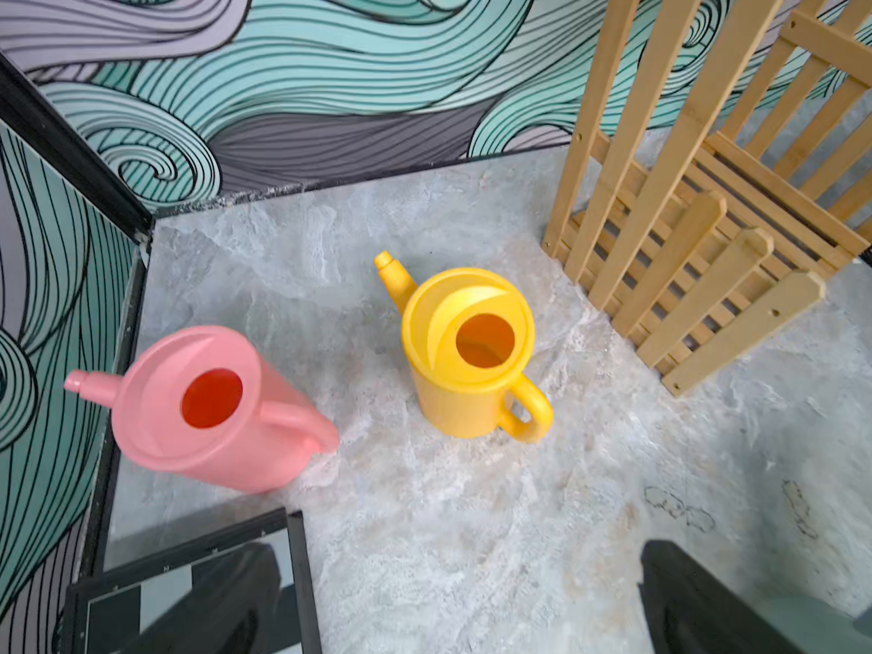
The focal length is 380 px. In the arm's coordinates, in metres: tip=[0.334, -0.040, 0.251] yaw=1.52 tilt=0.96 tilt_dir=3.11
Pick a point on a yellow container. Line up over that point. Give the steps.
Yellow container: pixel (469, 323)
Going straight down, the gripper lands at: (463, 559)
Gap right in the image ≈ 0.006 m
Gap up in the image ≈ 0.140 m
Image right, in the arm's axes = (cos(yaw), sin(yaw)) = (cos(1.52), sin(1.52)) = (0.051, 0.999)
Image up, in the arm's axes = (-sin(yaw), cos(yaw)) = (-0.999, 0.051)
Move = gap right * image right + gap up * image up = 0.006 * (0.051, 0.999) + 0.140 * (-0.999, 0.051) = (-0.140, 0.013) m
Goal = tip + move = (0.334, -0.040) + (-0.140, 0.013) = (0.194, -0.027) m
Length of the move = sqrt((-0.140)^2 + 0.013^2) = 0.141 m
Lined up before moving (within 0.02 m)? 0.141 >= 0.02, so no
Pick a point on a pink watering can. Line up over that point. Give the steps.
Pink watering can: pixel (235, 415)
Going straight down, the gripper lands at: (463, 559)
Gap right in the image ≈ -0.143 m
Gap up in the image ≈ 0.076 m
Image right, in the arm's axes = (cos(yaw), sin(yaw)) = (cos(1.52), sin(1.52)) = (0.051, 0.999)
Image up, in the arm's axes = (-sin(yaw), cos(yaw)) = (-0.999, 0.051)
Move = gap right * image right + gap up * image up = -0.143 * (0.051, 0.999) + 0.076 * (-0.999, 0.051) = (-0.083, -0.139) m
Goal = tip + move = (0.334, -0.040) + (-0.083, -0.139) = (0.251, -0.179) m
Length of the move = sqrt((-0.083)^2 + (-0.139)^2) = 0.162 m
Lined up before moving (within 0.02 m)? 0.162 >= 0.02, so no
